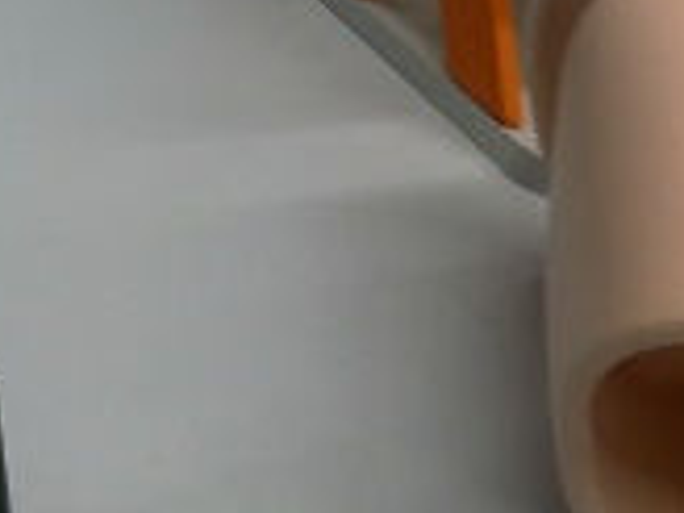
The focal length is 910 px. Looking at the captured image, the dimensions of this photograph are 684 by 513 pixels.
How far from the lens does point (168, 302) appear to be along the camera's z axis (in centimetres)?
22.4

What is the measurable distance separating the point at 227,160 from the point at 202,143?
0.039ft

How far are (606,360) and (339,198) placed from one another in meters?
0.148

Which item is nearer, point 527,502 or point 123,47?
point 527,502

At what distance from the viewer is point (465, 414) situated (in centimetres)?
20.6

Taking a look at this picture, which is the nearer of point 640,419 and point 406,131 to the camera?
point 640,419

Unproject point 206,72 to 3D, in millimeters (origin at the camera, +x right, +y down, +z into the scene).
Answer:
(-48, -64, 329)

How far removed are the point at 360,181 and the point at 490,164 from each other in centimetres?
4.8

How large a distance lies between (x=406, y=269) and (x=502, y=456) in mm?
69

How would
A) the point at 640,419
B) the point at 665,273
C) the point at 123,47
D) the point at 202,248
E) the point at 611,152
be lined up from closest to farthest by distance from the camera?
the point at 665,273 < the point at 611,152 < the point at 640,419 < the point at 202,248 < the point at 123,47

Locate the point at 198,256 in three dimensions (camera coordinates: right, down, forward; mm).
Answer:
(-38, 0, 240)

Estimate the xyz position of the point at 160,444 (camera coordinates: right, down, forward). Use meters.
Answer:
(-0.038, 0.039, 0.186)

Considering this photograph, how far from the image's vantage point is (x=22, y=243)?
234 mm

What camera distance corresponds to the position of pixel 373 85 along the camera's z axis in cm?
34.0

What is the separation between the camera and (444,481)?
189 mm

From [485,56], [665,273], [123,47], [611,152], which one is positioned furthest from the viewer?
[123,47]

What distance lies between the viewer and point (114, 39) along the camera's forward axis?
0.341 meters

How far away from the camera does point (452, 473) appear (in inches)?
7.53

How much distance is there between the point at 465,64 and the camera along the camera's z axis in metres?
0.313

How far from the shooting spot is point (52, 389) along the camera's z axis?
0.194 metres

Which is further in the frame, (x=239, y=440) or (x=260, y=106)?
(x=260, y=106)

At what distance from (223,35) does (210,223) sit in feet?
0.419

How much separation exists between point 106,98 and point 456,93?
0.118 m
